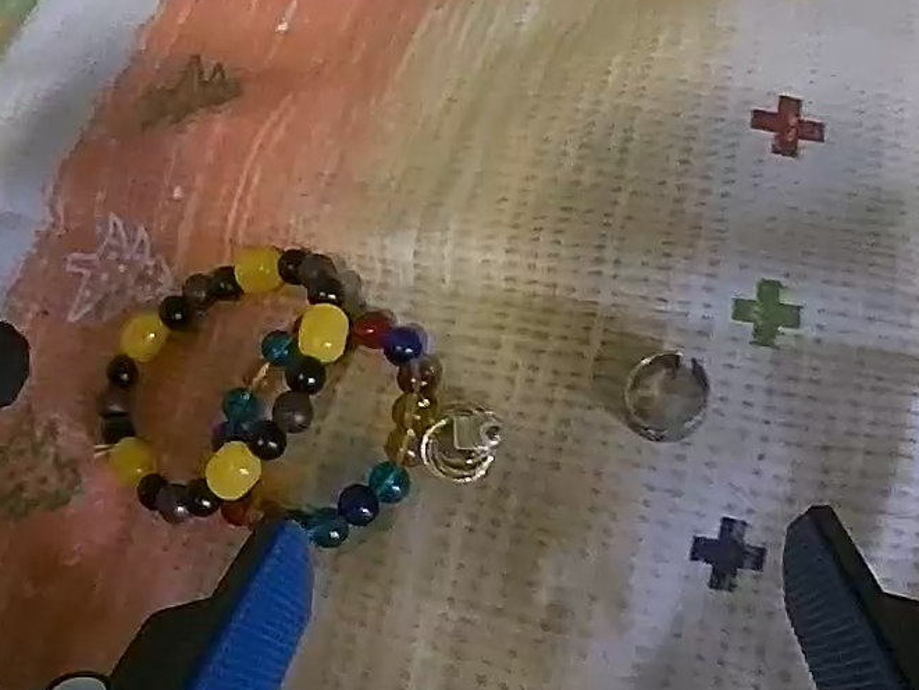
true width of the small metal tin near (668, 391) - 19 millimetres
depth of the small metal tin near (668, 391) - 195 millimetres
